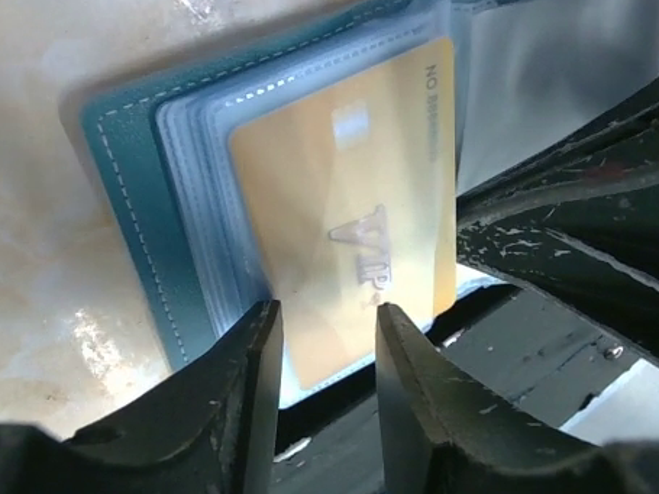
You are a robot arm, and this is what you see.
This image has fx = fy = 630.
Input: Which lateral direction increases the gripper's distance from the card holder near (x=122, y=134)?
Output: right
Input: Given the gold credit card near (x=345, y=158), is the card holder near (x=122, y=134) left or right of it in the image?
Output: left
